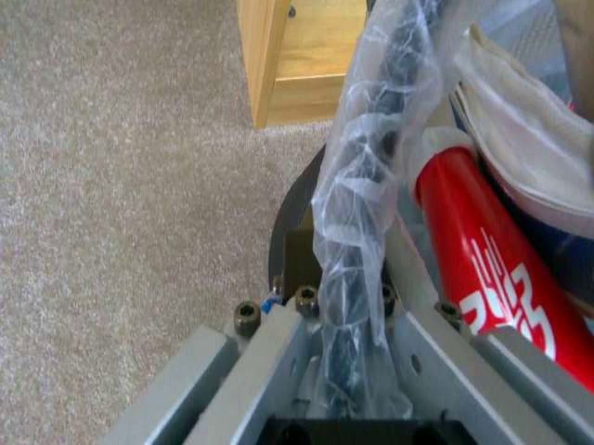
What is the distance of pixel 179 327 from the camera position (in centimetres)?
37.0

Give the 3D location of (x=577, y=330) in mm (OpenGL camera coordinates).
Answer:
(139, -40, -147)

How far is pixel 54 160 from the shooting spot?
37.2cm

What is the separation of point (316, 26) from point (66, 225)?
15.59 inches

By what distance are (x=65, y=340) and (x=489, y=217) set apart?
42.1 cm

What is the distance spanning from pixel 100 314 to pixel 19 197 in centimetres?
14.4

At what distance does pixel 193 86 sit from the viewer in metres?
0.43

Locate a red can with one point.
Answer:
(495,260)

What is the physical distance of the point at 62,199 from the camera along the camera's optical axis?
14.43 inches

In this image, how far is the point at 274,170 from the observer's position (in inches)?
17.21

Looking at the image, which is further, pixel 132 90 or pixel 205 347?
pixel 132 90

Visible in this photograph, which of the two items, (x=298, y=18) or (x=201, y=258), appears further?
(x=298, y=18)

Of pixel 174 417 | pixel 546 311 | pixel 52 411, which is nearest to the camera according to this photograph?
pixel 174 417

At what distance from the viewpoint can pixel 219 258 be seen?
1.298 feet

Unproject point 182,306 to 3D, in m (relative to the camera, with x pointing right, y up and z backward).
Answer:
(-0.140, -0.078, -0.375)

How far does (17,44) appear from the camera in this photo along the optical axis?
1.274ft

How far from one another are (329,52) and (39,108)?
39.3 cm

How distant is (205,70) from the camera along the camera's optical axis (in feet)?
1.44
